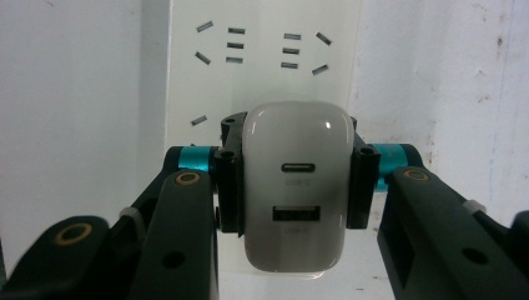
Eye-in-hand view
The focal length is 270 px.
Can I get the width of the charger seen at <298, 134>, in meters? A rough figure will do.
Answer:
0.03m
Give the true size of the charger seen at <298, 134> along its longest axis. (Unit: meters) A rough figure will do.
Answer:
0.06m
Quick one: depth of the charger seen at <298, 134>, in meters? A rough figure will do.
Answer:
0.08m
